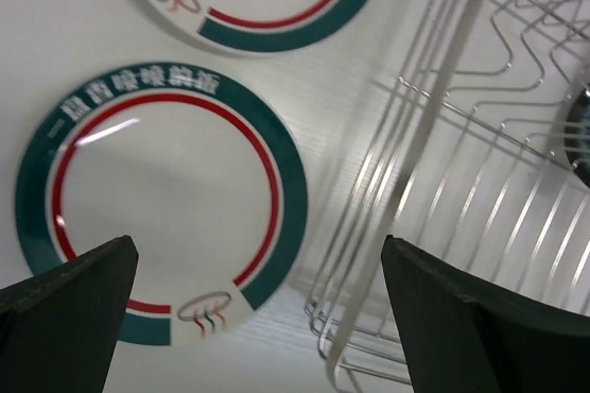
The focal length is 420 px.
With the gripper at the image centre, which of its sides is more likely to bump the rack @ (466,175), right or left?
right

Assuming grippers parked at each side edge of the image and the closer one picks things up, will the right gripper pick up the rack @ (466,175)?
yes

